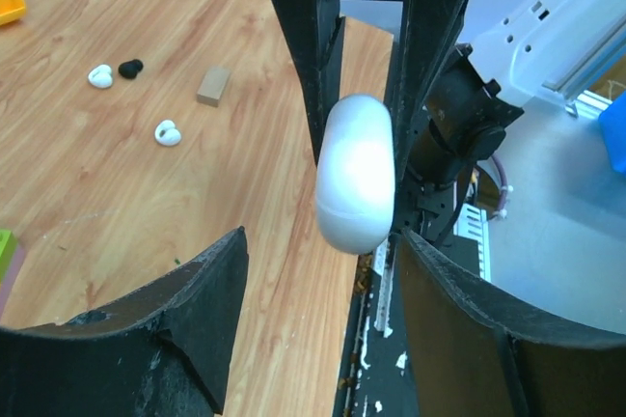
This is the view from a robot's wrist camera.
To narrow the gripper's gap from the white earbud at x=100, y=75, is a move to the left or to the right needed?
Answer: Left
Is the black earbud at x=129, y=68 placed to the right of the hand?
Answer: Nope
